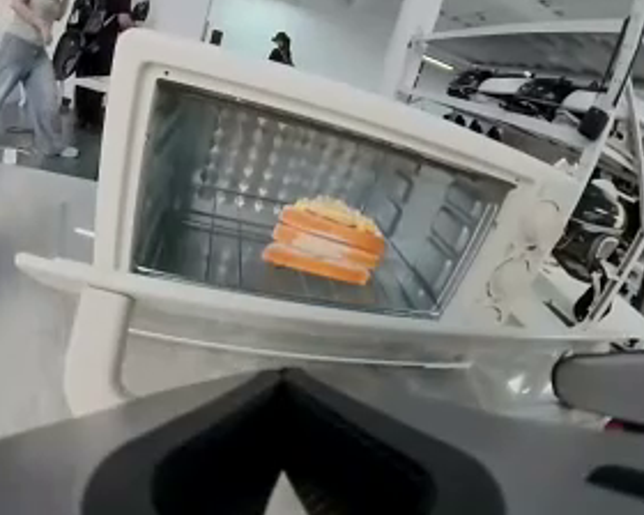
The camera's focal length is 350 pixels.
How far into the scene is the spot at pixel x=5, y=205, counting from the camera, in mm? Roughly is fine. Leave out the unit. 368
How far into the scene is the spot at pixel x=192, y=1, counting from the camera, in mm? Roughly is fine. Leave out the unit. 2635
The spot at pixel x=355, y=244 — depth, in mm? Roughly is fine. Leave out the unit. 341
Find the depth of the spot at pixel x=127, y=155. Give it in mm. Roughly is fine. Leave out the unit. 200
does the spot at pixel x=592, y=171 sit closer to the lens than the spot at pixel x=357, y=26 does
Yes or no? yes
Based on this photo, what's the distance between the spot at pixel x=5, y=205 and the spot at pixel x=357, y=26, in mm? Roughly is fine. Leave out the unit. 5470
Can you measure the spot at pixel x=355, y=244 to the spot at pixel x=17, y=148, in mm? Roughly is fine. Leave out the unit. 2845
